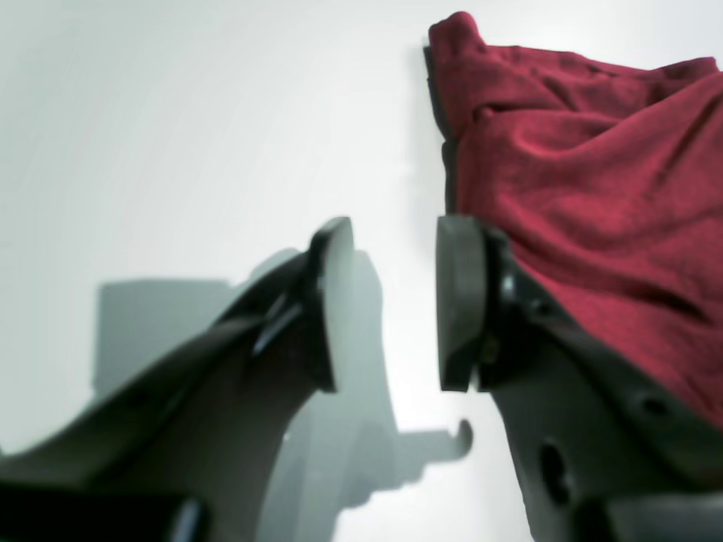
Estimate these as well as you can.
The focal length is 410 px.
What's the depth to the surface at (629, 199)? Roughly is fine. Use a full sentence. From the look of it, the surface at (629, 199) is 172mm from the camera.
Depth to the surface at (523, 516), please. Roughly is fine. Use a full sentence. Seen from the camera, the surface at (523, 516) lies at a depth of 146mm.
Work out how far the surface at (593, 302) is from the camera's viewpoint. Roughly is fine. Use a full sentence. The distance from the camera to the surface at (593, 302) comes out to 162mm.
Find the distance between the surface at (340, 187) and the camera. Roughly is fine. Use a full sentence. The surface at (340, 187) sits 176mm from the camera.
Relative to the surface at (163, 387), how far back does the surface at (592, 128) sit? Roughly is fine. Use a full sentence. From the viewpoint, the surface at (592, 128) is farther than the surface at (163, 387) by approximately 114mm.
